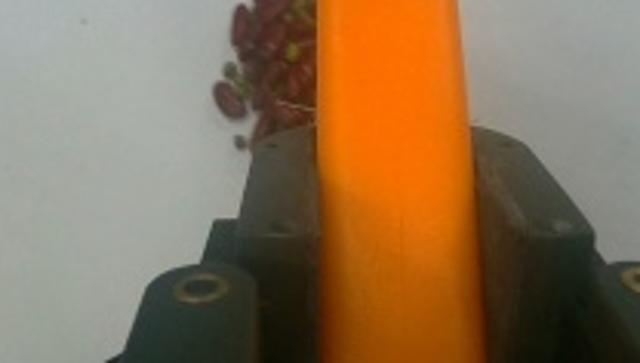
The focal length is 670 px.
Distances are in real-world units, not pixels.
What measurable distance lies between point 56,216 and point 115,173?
0.024 metres

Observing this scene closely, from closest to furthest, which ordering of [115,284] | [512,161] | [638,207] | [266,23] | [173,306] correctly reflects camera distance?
1. [173,306]
2. [512,161]
3. [638,207]
4. [115,284]
5. [266,23]

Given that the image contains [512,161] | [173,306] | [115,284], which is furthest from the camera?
[115,284]

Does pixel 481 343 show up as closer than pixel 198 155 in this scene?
Yes

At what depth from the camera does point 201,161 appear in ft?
0.716

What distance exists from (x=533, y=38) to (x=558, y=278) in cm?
15.0

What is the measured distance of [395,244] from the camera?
85mm

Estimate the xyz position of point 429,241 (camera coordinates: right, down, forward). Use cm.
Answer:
(1.4, 0.8, 8.5)

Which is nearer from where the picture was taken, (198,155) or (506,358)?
(506,358)

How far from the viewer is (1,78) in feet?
0.830

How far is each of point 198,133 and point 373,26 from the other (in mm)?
148

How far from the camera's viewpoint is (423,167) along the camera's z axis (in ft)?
0.277

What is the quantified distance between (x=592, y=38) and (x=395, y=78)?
0.481 ft

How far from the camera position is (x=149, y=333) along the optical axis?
0.218 ft

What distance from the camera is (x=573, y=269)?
0.244ft

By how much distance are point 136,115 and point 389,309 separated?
0.554 feet

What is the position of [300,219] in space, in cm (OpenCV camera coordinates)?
(-0.2, 0.5, 7.9)

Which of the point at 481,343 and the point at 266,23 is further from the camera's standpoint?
the point at 266,23

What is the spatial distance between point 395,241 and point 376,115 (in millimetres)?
16

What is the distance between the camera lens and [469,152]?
8.9 centimetres

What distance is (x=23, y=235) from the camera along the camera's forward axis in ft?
0.729

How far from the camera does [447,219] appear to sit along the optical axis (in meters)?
0.086

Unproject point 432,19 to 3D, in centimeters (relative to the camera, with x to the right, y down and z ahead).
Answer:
(1.4, -2.0, 8.3)
